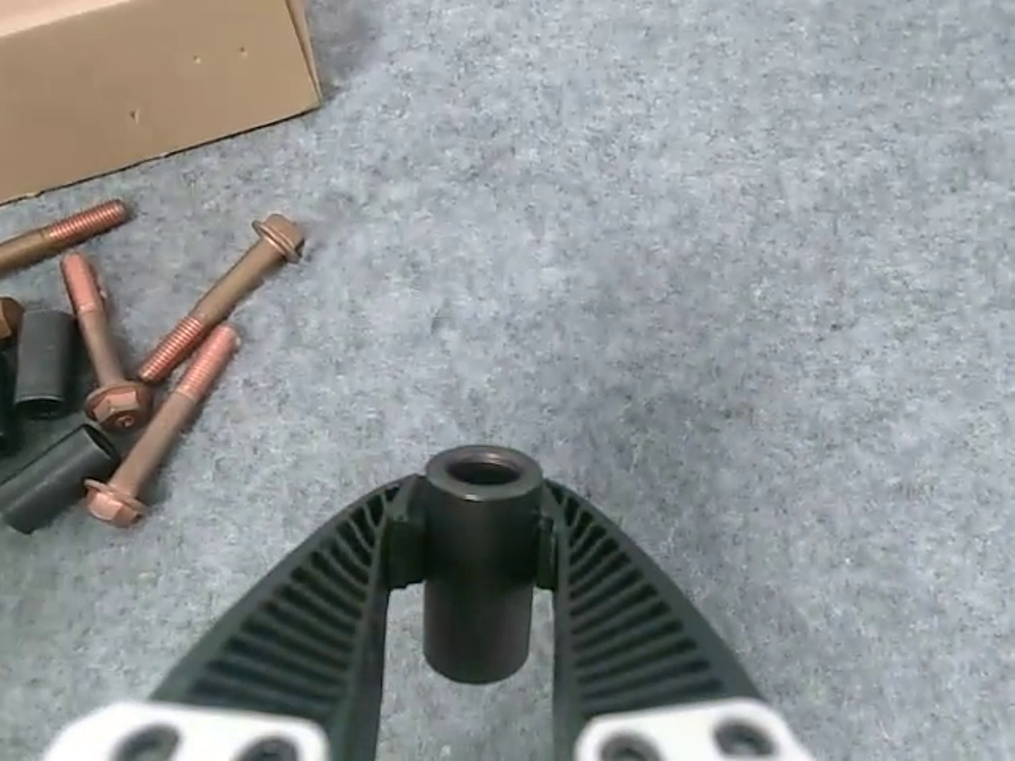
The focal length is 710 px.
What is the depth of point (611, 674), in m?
0.086
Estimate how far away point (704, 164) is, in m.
0.294
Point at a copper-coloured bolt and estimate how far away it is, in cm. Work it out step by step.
Pixel: (279, 244)
Edges: (152, 351), (294, 225)
Apparent size = sqrt((294 - 152)^2 + (351 - 225)^2) = 190 px
Actual size ≈ 6.7 cm
Distance from the camera = focal length * actual size / apparent size = 710 * 6.7 / 190 = 25.0 cm
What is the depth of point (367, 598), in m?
0.099
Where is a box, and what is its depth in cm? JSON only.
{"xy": [111, 83], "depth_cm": 25.0}
